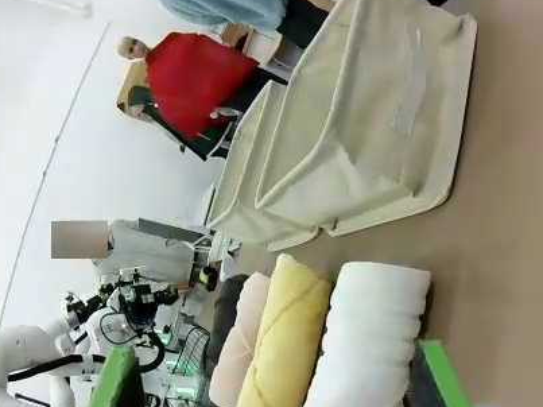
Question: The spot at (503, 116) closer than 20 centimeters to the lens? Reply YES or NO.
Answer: NO

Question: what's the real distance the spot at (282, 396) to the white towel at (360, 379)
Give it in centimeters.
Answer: Around 22 centimeters

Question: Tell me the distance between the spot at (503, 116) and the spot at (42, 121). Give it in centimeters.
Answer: Around 496 centimeters

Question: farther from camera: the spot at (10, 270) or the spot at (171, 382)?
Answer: The spot at (10, 270)

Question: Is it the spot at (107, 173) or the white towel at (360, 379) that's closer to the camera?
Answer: The white towel at (360, 379)

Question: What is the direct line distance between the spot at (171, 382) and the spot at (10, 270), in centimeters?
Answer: Around 315 centimeters

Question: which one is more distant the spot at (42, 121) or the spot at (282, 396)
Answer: The spot at (42, 121)

